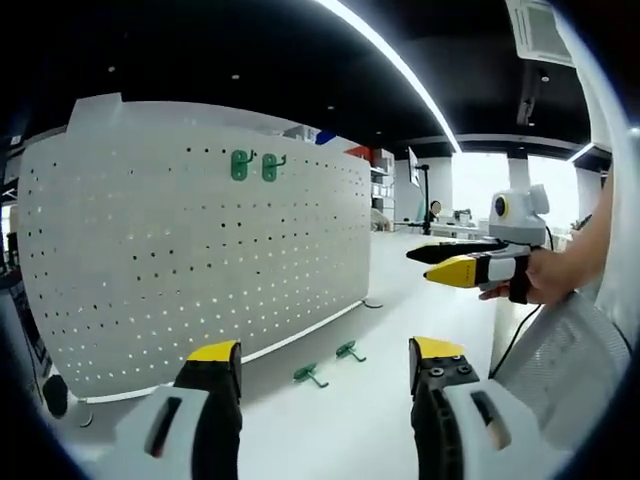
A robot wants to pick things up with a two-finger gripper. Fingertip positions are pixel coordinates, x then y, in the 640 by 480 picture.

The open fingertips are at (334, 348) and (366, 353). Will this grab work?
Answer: Yes

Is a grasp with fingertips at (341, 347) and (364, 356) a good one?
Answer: Yes

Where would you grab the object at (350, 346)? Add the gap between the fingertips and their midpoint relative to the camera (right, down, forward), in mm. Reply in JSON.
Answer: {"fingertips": [[331, 350], [363, 351]], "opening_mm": 56, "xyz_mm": [43, 191, 341]}

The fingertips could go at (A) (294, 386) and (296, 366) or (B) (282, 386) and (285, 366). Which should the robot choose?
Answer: A

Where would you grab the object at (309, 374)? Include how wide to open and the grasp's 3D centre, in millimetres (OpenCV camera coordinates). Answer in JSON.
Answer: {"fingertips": [[302, 363], [304, 385]], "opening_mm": 52, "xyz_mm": [-30, 203, 284]}

